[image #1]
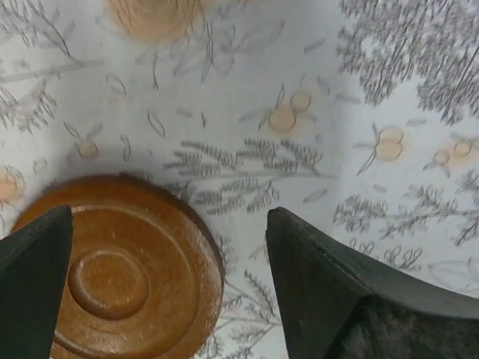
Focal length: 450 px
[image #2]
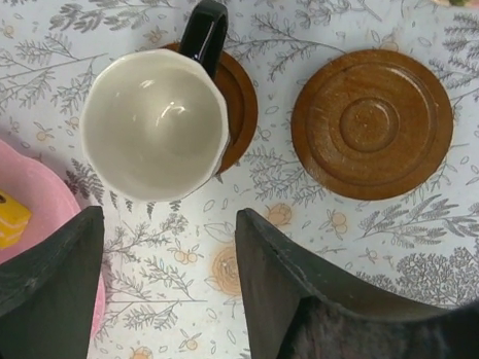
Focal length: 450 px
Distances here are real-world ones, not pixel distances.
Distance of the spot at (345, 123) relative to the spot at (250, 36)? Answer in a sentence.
A string stretched from the spot at (250, 36) to the spot at (345, 123) would measure 9.7 centimeters.
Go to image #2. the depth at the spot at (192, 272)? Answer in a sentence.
The distance from the camera to the spot at (192, 272) comes out to 37.0 centimeters.
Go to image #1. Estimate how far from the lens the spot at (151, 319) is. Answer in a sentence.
The distance from the camera to the spot at (151, 319) is 21.9 centimeters.
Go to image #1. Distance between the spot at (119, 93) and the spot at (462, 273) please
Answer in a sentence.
As the crow flies, the spot at (119, 93) to the spot at (462, 273) is 17.7 centimeters.
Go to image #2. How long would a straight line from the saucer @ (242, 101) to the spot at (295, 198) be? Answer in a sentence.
Measured in 3D, the distance from the saucer @ (242, 101) to the spot at (295, 198) is 8.5 centimeters.
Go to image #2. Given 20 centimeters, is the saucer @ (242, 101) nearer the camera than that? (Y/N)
N.
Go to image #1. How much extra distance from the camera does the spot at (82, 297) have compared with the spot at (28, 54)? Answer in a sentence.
Along the optical axis, the spot at (82, 297) is offset behind the spot at (28, 54) by 3.0 centimeters.
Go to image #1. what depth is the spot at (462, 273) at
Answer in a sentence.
Relative to the camera, the spot at (462, 273) sits at a depth of 22.3 centimeters.
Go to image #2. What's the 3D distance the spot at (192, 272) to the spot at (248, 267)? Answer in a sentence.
The distance of the spot at (192, 272) from the spot at (248, 267) is about 25.4 centimeters.
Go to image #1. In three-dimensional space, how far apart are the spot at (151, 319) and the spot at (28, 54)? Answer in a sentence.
The distance of the spot at (151, 319) from the spot at (28, 54) is about 13.9 centimeters.
